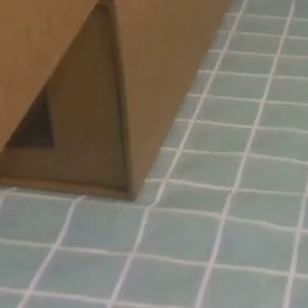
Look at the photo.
The distance between the lens and the surface at (21,257) is 50 centimetres.
The distance between the lens and the surface at (102,121) is 51 centimetres.
The distance between the lens and the surface at (135,198) is 54 centimetres.
The distance between the lens and the surface at (296,68) is 68 centimetres.
